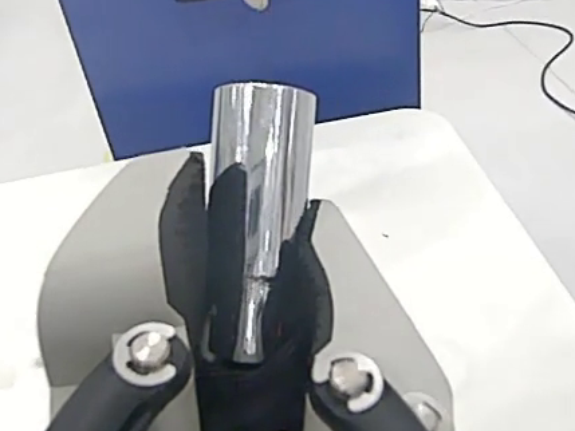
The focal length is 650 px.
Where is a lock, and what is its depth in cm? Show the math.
Pixel: (259, 209)
Edge pixels: (247, 361), (266, 83)
Apparent size = sqrt((266 - 247)**2 + (361 - 83)**2) = 279 px
Actual size ~ 5.2 cm
Distance from the camera = focal length * actual size / apparent size = 650 * 5.2 / 279 = 12.1 cm
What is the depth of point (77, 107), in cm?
222.3
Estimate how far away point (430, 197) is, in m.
0.61
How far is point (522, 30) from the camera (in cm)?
220.6
